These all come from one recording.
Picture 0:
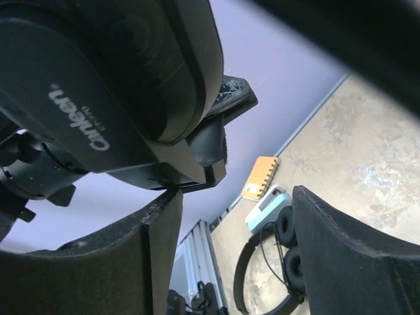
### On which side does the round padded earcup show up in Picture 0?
right

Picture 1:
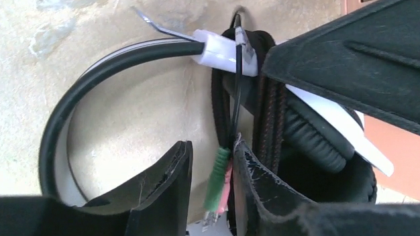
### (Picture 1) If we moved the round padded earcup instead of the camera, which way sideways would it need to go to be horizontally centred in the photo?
left

